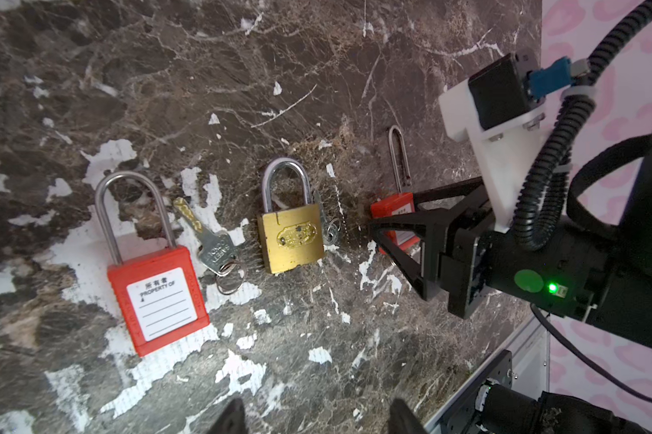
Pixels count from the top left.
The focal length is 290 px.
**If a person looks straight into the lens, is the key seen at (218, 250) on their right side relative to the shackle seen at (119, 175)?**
No

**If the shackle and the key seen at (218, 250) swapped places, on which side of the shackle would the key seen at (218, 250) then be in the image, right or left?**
Left

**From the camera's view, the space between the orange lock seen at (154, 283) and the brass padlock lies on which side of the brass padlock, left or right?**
Left

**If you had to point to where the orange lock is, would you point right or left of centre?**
Left

